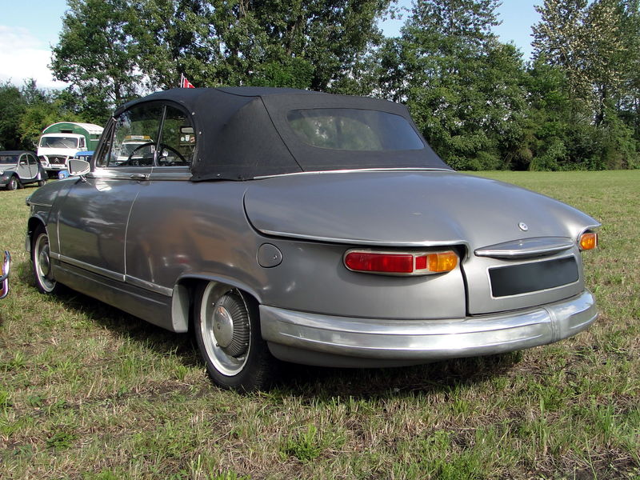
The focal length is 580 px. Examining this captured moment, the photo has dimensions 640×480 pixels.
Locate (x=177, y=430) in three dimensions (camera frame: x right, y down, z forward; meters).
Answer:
(-0.63, 0.84, 2.52)

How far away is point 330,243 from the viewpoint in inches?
94.4

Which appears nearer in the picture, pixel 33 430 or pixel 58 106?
pixel 33 430

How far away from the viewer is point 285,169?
3.03 metres

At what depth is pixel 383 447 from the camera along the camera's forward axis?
239 centimetres

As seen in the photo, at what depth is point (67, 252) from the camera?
4160mm

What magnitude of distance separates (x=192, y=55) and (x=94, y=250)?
102ft

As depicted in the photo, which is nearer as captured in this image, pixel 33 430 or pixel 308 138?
pixel 33 430

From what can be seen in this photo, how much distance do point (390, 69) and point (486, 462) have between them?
38993 mm

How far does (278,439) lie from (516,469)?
96cm

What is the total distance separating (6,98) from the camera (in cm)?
4756

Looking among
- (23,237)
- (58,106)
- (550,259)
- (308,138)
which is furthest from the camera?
(58,106)

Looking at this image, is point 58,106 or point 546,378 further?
point 58,106

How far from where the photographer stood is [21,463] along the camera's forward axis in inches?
89.1

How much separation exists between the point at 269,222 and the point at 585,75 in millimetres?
48343

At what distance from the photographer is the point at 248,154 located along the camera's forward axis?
3080 millimetres

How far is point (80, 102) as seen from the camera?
143ft

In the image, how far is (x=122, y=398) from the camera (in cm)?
291

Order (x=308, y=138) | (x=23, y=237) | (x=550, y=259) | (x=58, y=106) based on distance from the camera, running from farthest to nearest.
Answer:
1. (x=58, y=106)
2. (x=23, y=237)
3. (x=308, y=138)
4. (x=550, y=259)

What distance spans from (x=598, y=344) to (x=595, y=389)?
29.8 inches

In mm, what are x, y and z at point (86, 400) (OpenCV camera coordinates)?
(-1171, 805, 2891)

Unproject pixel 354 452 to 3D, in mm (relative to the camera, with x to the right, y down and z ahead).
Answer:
(143, 873, 2365)

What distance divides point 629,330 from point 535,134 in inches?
1540
